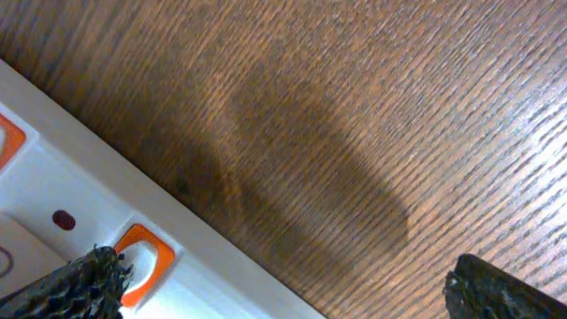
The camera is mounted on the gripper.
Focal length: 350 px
(1) Could you tell me the side and height adjustment to line the gripper up with the orange switch seen at x=140, y=238? A rough figure will do.
Solution: 4 centimetres to the left, 0 centimetres up
